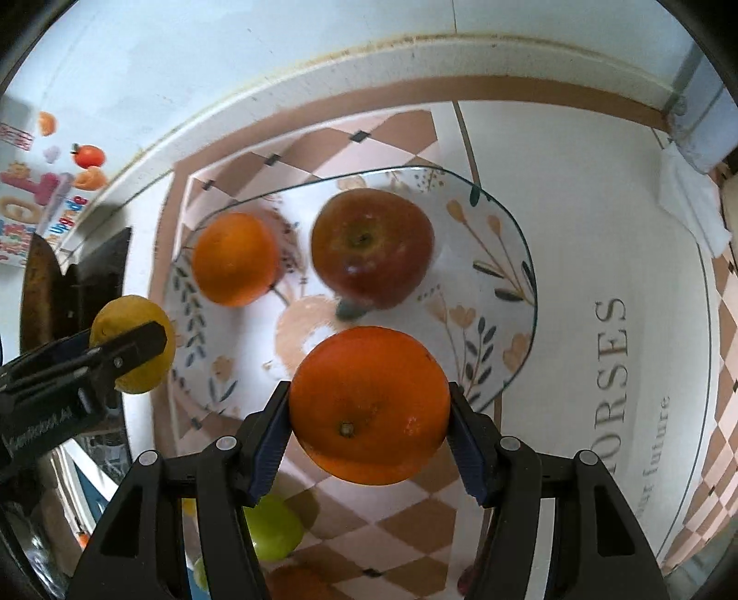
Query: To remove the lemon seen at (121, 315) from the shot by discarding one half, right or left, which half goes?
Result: left
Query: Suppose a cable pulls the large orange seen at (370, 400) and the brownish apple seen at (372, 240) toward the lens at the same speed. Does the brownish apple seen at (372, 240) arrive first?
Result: no
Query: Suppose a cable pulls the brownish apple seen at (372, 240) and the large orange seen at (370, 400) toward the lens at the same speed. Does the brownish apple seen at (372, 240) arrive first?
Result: no
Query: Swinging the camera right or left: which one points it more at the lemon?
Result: left
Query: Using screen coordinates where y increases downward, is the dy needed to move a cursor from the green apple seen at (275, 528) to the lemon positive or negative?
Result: negative
